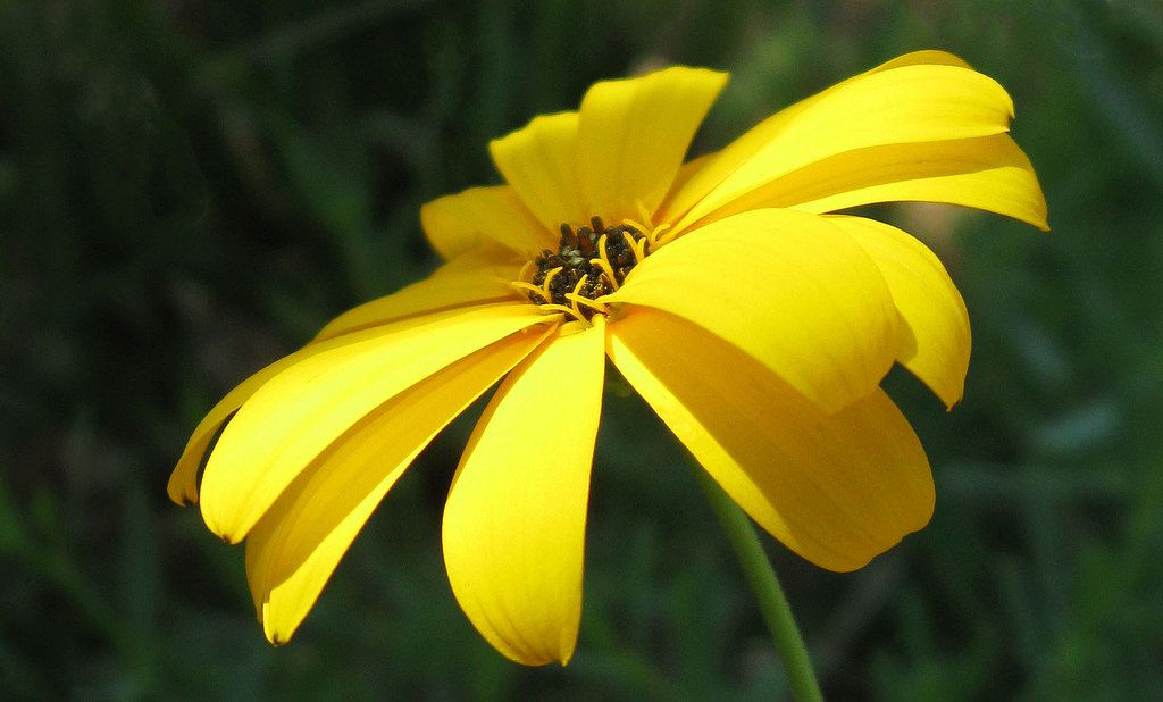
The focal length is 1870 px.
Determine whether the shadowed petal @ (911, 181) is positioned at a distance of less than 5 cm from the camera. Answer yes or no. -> No.
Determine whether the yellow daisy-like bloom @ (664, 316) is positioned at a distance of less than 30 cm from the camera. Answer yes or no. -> Yes.
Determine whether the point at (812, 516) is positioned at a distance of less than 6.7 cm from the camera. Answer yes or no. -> No.
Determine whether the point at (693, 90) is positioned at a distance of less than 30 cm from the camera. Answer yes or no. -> Yes.
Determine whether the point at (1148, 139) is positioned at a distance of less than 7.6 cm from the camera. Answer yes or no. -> No.
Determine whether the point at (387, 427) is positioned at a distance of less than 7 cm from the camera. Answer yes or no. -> No.
